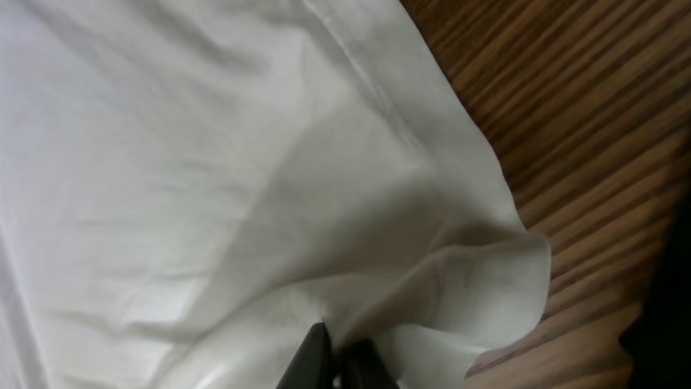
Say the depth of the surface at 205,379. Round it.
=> Roughly 27cm.
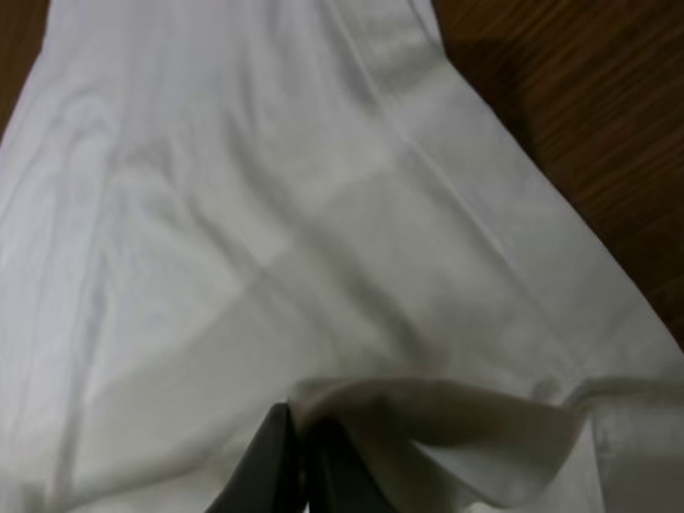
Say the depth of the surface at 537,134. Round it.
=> Roughly 15cm.
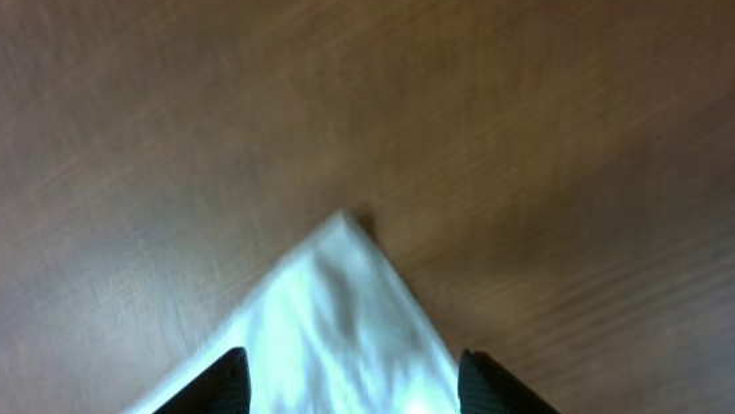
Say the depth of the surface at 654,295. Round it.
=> Roughly 11cm.
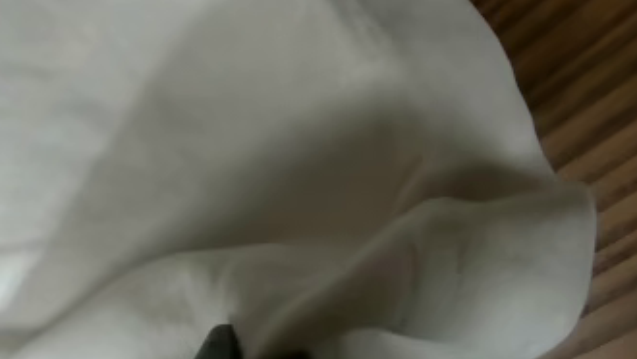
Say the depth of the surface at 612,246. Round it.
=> Roughly 16cm.
